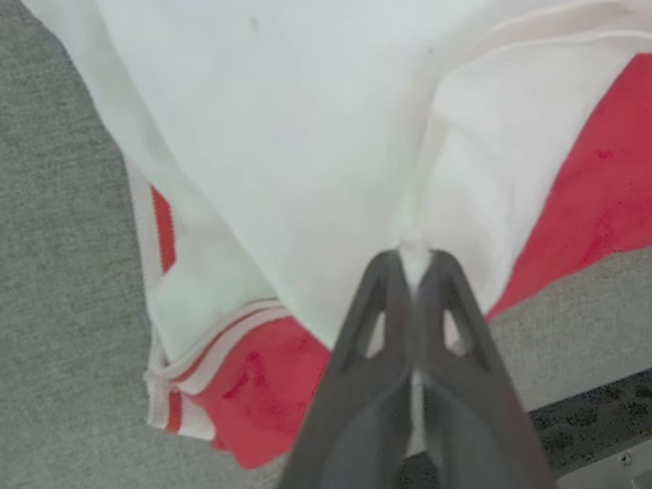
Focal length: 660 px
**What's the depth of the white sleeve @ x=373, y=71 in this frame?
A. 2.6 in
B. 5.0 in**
B

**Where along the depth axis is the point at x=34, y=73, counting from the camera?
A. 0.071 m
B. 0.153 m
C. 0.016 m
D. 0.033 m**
B

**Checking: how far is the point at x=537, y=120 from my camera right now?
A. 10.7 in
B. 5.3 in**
B

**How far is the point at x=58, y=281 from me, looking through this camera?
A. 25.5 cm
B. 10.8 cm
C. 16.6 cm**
C

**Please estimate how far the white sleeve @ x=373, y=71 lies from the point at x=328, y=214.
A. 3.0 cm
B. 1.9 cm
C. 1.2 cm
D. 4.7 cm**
A

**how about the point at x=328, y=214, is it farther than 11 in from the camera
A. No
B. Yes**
A

